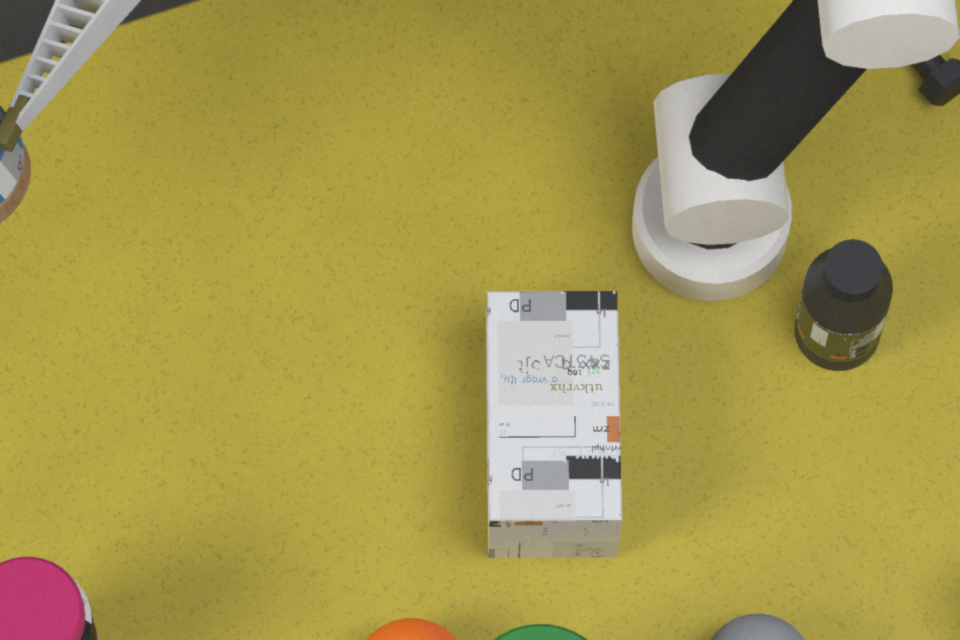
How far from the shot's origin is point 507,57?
2369 millimetres

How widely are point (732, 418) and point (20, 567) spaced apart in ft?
1.318

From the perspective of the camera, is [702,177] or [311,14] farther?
[311,14]

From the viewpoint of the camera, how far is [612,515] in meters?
2.210

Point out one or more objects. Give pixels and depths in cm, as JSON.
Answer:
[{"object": "box", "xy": [553, 424], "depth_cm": 222.6}]

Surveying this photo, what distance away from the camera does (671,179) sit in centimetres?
221.9

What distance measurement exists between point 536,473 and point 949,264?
0.272 m

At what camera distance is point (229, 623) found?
2259 mm

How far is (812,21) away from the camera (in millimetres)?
2057

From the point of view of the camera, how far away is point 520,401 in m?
2.230

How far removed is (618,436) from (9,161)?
344mm

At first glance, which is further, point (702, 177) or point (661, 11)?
point (661, 11)

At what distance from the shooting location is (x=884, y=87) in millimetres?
2364

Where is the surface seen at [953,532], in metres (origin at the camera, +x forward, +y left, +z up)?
(2.279, -0.248, -0.111)

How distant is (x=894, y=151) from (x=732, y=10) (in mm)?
120

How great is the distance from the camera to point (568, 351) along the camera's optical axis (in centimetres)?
224.0

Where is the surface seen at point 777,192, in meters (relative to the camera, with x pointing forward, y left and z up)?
(2.214, -0.152, 0.065)
